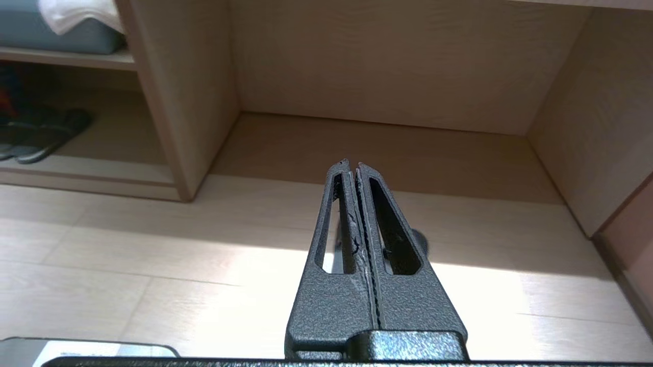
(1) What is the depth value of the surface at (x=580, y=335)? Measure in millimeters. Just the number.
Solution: 739
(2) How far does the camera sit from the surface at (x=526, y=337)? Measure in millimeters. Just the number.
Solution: 732
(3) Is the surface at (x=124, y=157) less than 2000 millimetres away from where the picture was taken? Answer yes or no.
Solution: yes
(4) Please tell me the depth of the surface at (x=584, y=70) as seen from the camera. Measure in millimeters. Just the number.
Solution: 1001
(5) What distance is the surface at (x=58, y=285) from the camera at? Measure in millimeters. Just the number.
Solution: 776
